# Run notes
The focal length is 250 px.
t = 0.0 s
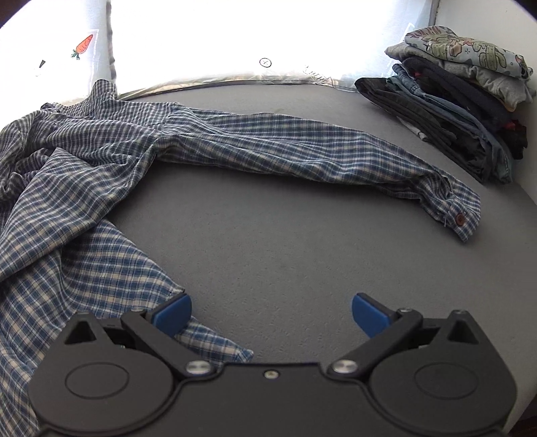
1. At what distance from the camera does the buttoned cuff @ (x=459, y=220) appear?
224 mm.
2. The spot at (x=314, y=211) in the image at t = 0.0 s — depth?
231 mm.
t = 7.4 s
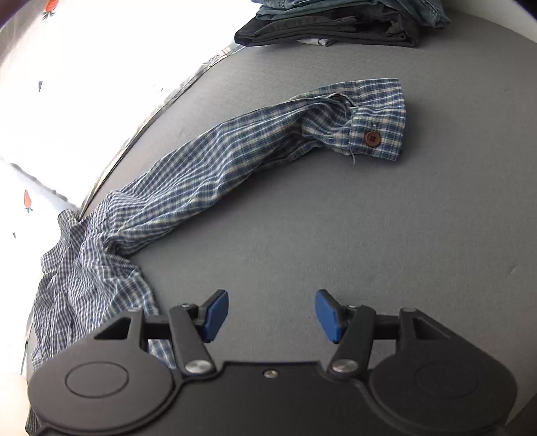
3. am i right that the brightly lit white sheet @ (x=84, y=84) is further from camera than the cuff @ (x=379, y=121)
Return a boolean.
True
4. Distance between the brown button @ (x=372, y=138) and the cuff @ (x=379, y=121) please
17 mm.
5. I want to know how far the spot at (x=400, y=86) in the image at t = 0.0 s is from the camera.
419 mm.
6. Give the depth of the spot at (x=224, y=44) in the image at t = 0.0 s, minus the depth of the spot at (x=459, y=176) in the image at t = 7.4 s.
289 mm.
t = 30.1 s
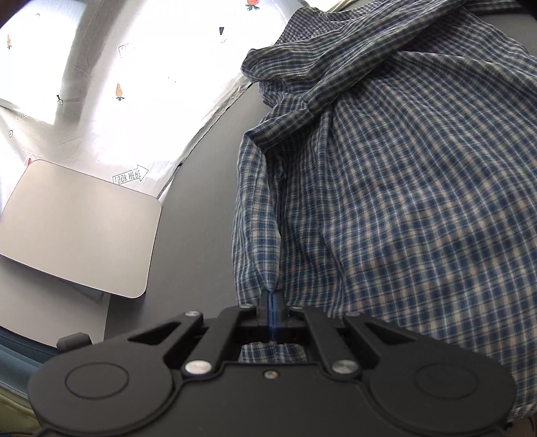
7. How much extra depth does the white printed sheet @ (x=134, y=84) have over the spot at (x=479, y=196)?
431 mm.
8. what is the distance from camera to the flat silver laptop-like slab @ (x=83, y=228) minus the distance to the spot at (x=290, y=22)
184 mm.
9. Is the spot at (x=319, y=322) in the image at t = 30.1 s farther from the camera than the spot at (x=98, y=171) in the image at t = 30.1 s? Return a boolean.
False
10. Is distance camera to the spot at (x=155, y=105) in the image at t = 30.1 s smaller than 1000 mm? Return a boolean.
True
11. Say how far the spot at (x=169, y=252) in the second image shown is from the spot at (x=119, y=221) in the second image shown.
161 mm.
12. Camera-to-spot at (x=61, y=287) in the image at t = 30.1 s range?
622 mm.
